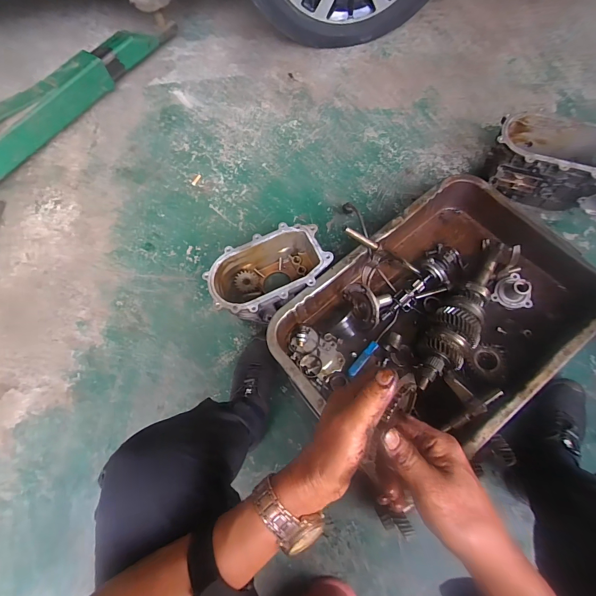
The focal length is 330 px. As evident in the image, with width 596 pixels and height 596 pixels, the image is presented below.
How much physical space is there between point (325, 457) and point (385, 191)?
2.580 ft

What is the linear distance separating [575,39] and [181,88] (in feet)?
3.92

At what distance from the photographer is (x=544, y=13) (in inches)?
41.56

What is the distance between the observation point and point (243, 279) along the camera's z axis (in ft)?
2.63

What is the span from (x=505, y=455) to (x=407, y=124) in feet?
2.95

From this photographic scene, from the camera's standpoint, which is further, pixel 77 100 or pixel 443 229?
pixel 77 100

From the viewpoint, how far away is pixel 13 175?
99.0 cm

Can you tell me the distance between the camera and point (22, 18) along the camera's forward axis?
3.932 ft

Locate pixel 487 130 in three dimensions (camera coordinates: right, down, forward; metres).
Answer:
(0.532, -0.470, 0.934)

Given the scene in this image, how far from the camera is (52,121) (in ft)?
3.30

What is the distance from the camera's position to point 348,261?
738 millimetres

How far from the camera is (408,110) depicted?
3.336ft

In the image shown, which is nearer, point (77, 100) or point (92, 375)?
point (92, 375)

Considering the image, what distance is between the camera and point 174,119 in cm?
106.9

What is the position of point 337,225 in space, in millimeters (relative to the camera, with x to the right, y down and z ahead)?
(105, -193, 893)

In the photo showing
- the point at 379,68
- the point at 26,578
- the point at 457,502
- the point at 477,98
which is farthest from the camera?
the point at 379,68

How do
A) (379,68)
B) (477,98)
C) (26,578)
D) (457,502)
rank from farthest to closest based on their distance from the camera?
(379,68)
(477,98)
(26,578)
(457,502)

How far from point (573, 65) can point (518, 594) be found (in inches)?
51.01

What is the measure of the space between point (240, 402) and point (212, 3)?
4.509ft

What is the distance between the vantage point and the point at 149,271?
0.90 metres

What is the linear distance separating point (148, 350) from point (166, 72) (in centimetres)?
95.1

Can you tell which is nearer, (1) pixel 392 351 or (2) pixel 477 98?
(1) pixel 392 351

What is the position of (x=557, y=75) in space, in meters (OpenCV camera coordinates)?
(0.749, -0.641, 0.963)
